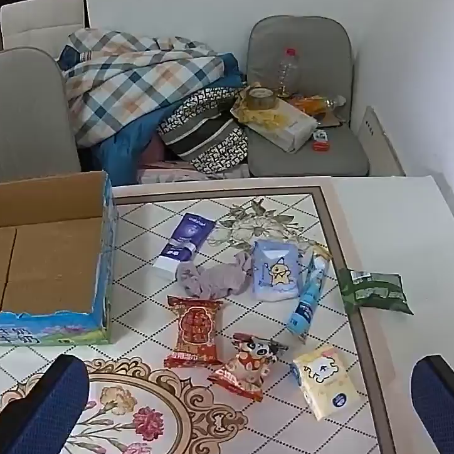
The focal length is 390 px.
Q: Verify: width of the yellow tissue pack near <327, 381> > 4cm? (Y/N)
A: Y
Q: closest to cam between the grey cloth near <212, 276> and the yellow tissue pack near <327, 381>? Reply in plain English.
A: Comparing the grey cloth near <212, 276> and the yellow tissue pack near <327, 381>, the smaller distance from the camera belongs to the yellow tissue pack.
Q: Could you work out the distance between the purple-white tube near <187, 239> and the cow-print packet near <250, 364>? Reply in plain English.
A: The purple-white tube near <187, 239> and the cow-print packet near <250, 364> sit about 24.1cm from each other.
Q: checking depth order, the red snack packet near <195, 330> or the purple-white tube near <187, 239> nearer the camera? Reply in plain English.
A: Comparing the red snack packet near <195, 330> and the purple-white tube near <187, 239>, the smaller distance from the camera belongs to the red snack packet.
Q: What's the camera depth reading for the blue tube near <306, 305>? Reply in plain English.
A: The estimated depth of the blue tube near <306, 305> from the camera is 56.0cm.
